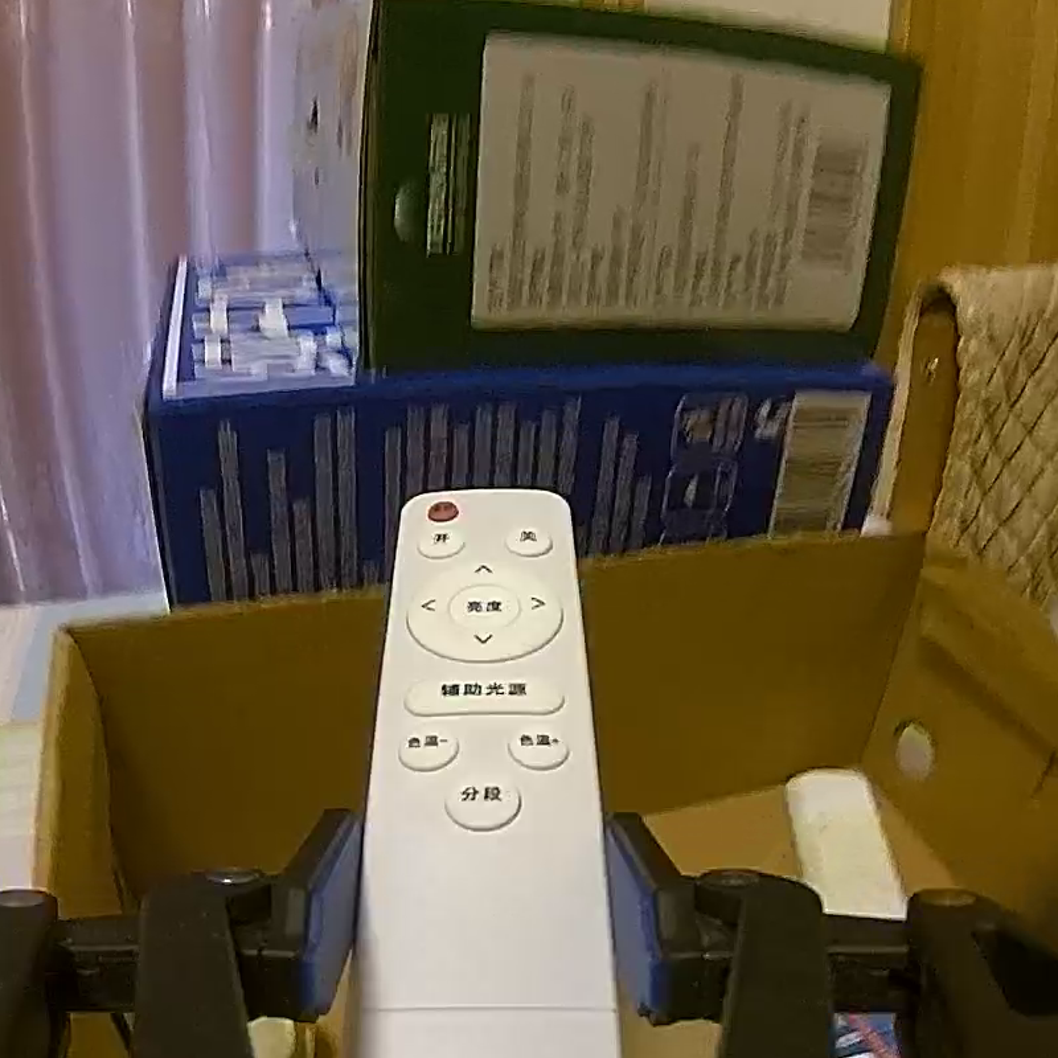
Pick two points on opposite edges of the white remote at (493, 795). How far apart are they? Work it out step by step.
True size ≈ 3.6 cm
Edges: (368, 795), (598, 795)
Size in the image = 598 − 368 = 230 px
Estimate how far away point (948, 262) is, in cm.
60.6
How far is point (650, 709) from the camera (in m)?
0.377
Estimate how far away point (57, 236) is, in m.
1.139
